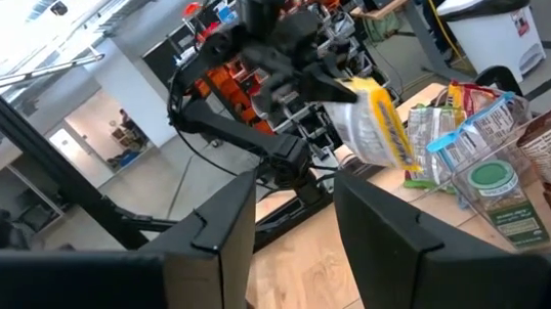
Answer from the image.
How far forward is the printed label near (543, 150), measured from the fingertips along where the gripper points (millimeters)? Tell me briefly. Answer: Approximately 234 millimetres.
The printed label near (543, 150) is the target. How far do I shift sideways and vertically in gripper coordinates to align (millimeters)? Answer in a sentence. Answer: Shift 299 millimetres right and 96 millimetres down.
